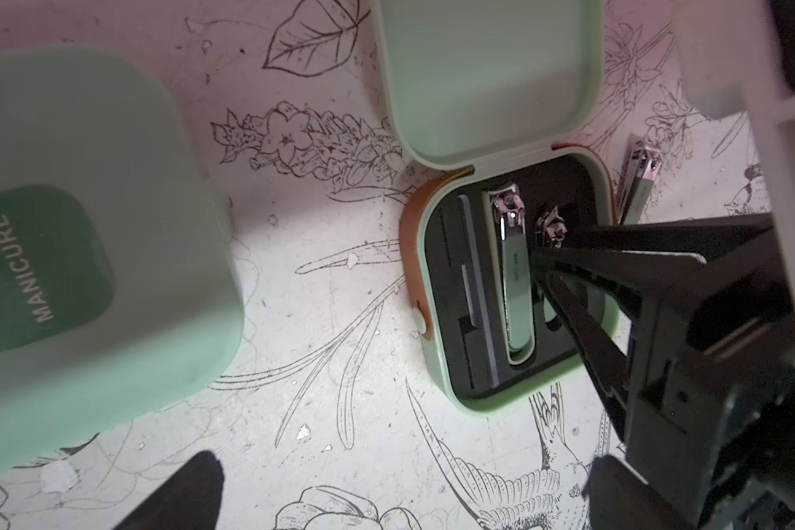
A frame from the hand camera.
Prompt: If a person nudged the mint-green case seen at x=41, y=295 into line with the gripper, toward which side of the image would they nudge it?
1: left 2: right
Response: 2

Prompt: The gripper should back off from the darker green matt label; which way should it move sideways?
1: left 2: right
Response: 2

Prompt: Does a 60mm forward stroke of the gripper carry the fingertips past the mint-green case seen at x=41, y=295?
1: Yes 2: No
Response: 1

